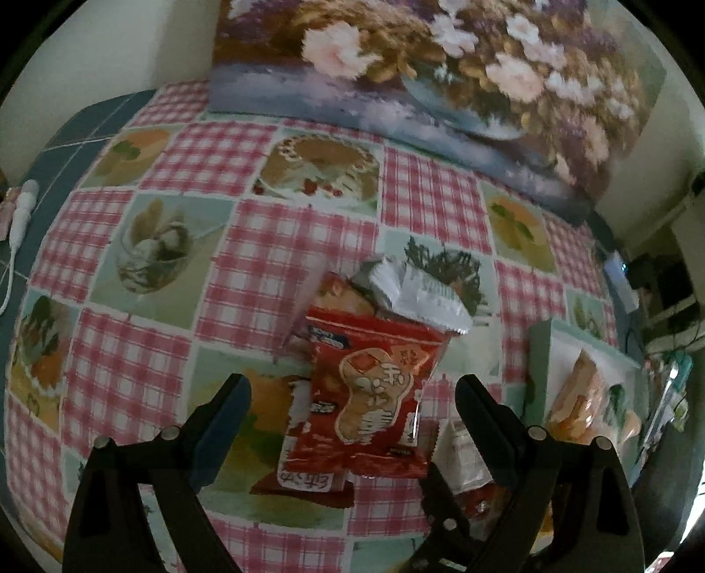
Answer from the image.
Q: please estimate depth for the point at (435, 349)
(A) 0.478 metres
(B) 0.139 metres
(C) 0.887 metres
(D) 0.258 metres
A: B
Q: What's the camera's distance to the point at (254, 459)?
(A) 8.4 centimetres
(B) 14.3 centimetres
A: B
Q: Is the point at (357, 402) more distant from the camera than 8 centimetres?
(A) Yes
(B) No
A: A
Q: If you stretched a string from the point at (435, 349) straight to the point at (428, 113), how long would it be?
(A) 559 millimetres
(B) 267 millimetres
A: B
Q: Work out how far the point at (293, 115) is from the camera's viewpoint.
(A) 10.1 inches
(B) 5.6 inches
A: A
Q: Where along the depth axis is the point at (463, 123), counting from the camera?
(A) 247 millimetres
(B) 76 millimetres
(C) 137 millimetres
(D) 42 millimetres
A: A
